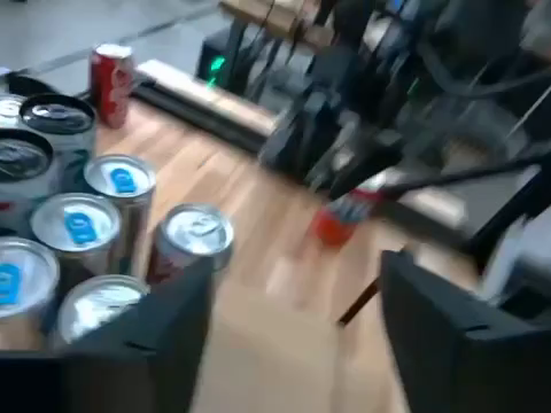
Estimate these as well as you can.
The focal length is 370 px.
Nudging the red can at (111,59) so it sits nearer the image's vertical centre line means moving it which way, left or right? Right
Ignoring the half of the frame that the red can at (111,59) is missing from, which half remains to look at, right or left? Left
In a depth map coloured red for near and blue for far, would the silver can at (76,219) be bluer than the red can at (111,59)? No
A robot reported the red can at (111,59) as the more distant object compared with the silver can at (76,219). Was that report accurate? Yes
